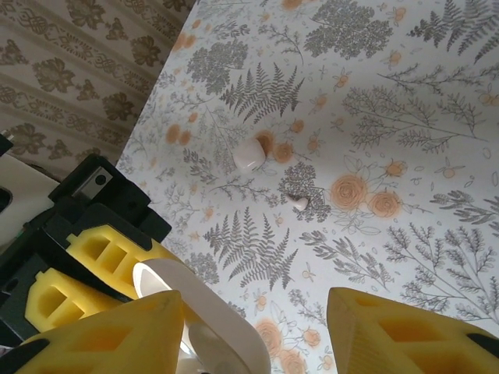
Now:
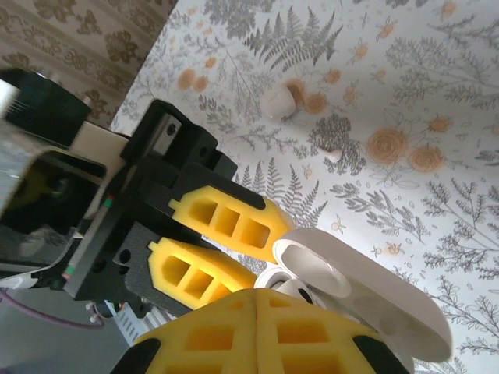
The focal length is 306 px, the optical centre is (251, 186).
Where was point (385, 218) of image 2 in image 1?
[351, 265]
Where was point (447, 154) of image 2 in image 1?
[404, 199]
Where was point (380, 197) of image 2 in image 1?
[345, 244]
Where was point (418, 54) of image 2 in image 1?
[371, 102]
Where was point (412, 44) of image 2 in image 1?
[365, 93]
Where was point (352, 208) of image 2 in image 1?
[320, 255]
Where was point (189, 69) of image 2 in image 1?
[175, 124]
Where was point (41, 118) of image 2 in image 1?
moved
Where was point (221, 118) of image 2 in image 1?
[203, 170]
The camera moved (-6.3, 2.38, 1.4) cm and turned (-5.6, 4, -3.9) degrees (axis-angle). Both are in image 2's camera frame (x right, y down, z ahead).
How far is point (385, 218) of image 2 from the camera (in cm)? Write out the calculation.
Match in image 1: (351, 265)
Lens distortion: small
Corrected for the turn = (351, 265) rotated by (5.6, -4, 3.9) degrees = (322, 238)
Shift in x = 322 − 385 = -63 px
Pixels from centre = 322 − 251 = 71 px
Depth = (focal length × move right − pixels from centre × move ahead) ÷ shift = (306 × (-6.3) − 71 × 1.4) ÷ (-63) = (-1927.8 − 99.4) ÷ (-63) = -2027.2 ÷ (-63) = 32.2 cm
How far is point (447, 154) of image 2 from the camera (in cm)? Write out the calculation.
Match in image 1: (404, 199)
Lens distortion: small
Corrected for the turn = (404, 199) rotated by (5.6, -4, 3.9) degrees = (378, 178)
Shift in x = 378 − 447 = -69 px
Pixels from centre = 378 − 251 = 127 px
Depth = (focal length × move right − pixels from centre × move ahead) ÷ shift = (306 × (-6.3) − 127 × 1.4) ÷ (-69) = (-1927.8 − 177.8) ÷ (-69) = -2105.6 ÷ (-69) = 30.5 cm
